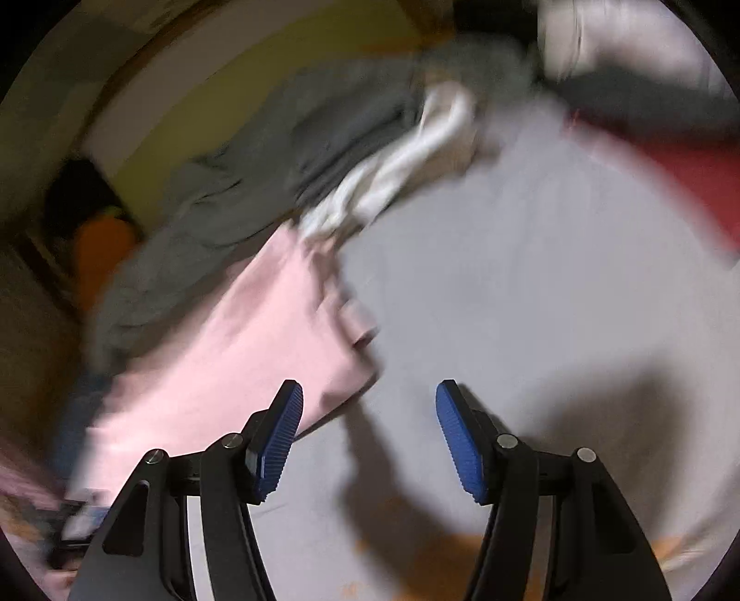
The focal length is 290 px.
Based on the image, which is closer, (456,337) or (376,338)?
(456,337)

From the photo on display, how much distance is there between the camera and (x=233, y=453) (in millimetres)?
68

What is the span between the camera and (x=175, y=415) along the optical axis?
0.232m

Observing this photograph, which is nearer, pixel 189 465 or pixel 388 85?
pixel 189 465

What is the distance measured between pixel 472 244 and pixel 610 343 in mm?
102

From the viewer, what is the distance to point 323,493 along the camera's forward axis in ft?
0.377

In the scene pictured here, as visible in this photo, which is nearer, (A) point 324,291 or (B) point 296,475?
(B) point 296,475

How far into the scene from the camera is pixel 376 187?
0.241 metres

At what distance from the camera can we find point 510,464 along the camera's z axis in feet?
0.200

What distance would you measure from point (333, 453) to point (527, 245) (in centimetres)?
15.1

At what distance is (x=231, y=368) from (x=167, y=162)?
42.10 inches

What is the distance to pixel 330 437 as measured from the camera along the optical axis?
5.27 inches

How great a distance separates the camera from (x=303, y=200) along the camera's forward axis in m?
0.271

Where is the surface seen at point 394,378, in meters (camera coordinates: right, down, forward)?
(0.012, 0.033, 0.137)

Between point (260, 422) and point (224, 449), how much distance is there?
18 millimetres

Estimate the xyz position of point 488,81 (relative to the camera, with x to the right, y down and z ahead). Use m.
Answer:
(0.202, -0.389, 0.331)

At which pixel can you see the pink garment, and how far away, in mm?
[231,365], 223 mm

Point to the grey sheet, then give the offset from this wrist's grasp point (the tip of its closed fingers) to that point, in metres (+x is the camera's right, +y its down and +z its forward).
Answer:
[532, 301], offset (0.077, -0.041, -0.010)

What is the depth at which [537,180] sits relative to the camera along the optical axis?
16.2 centimetres
